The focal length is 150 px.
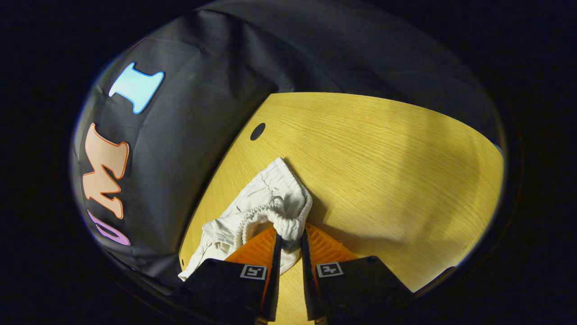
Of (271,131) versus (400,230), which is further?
(271,131)

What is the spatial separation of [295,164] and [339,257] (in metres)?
0.15

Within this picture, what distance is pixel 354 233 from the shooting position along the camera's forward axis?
10.6 cm

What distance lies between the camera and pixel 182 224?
17.62 inches

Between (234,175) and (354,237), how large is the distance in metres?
0.29

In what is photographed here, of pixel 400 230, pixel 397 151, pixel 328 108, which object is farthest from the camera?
pixel 328 108

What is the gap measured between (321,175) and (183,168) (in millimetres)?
440

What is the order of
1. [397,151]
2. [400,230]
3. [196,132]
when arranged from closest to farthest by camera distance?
1. [400,230]
2. [397,151]
3. [196,132]

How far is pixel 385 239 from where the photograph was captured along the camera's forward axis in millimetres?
83

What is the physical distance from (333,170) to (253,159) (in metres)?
0.18

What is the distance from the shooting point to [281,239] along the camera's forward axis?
0.341 feet

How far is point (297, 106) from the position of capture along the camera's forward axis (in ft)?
0.89

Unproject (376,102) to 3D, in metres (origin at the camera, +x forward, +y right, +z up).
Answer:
(0.149, 0.116, 0.095)

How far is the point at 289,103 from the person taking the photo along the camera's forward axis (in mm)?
305

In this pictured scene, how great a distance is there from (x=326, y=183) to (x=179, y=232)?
692 mm

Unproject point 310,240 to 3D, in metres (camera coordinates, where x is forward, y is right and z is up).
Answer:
(0.096, 0.016, -0.064)

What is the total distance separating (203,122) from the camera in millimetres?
366

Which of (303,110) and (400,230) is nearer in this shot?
(400,230)

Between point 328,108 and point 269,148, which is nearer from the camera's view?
point 328,108

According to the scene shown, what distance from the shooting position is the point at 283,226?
10.8cm

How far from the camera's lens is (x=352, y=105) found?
0.18 meters

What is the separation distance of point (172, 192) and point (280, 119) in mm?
460

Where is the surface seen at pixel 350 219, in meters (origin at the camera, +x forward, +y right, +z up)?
(0.114, 0.056, -0.054)
